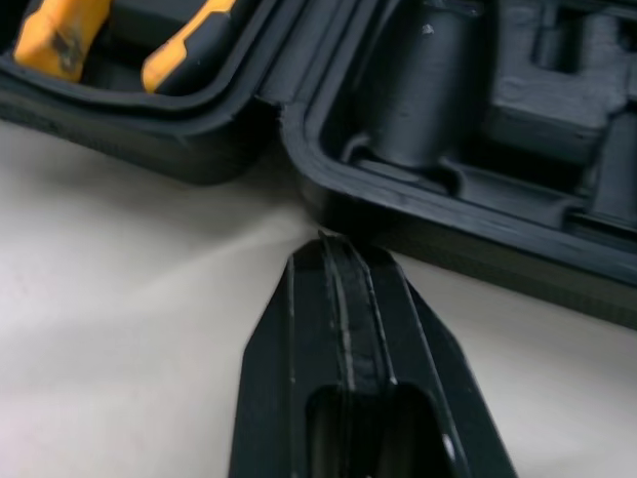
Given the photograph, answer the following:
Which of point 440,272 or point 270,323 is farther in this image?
point 440,272

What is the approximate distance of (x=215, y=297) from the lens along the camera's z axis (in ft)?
0.302

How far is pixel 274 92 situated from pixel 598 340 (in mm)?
88

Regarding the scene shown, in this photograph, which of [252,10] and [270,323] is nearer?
[270,323]

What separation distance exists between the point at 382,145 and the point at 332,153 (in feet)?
0.045

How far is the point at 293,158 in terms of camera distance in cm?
7.6

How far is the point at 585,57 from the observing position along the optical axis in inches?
3.48

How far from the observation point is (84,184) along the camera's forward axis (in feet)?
0.337

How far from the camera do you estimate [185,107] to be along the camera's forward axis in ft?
0.257

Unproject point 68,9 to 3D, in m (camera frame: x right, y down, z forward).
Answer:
(-0.061, -0.056, 0.097)

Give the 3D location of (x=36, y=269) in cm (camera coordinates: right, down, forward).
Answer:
(-6.8, 0.7, 9.7)

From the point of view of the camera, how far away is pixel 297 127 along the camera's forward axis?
78 millimetres

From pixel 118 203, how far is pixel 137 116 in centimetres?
2.9

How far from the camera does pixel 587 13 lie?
0.315ft

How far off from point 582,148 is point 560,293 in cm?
3.0

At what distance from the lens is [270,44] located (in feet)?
0.283

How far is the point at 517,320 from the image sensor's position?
89 mm

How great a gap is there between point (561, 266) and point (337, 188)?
0.041 metres

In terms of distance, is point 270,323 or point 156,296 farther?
point 156,296

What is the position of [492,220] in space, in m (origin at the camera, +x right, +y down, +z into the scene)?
(0.031, -0.003, 0.071)

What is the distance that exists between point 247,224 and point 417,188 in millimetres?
44
